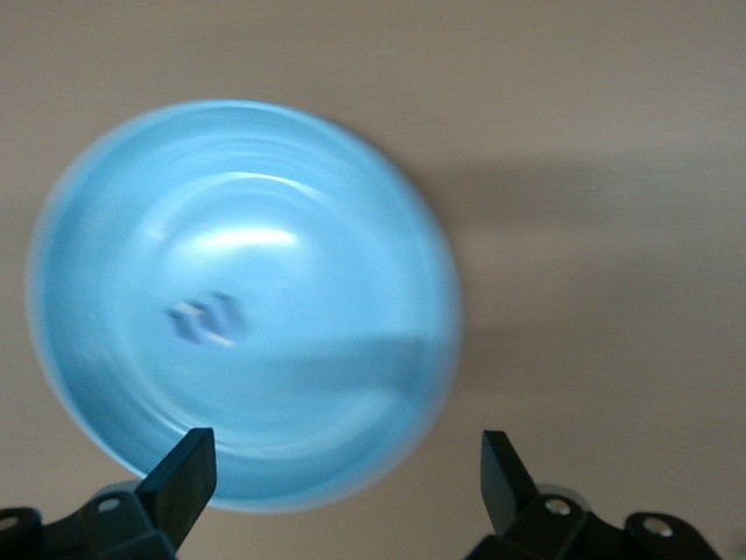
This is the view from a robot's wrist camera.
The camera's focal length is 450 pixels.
fingertips to the blue plate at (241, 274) under 10 inches? Yes or no?
yes

